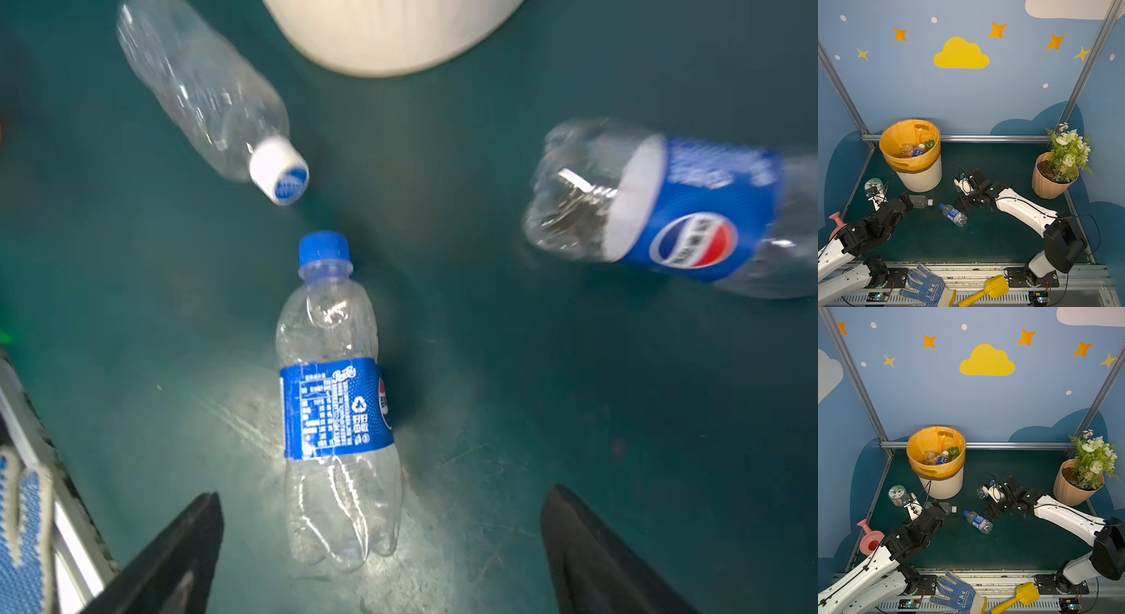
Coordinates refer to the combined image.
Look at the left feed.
[request] For alignment with the blue label seen at <691, 215>, how should the TCP move across and up or down in its own frame? (Unit: centimeters)
[reply] right by 13.3; up by 5.1
[request] What is the depth gap between the gripper fingertips and the blue label seen at <691, 215>, along the approach direction only? (Unit: centimeters) Leave out the unit.
[reply] 9.5
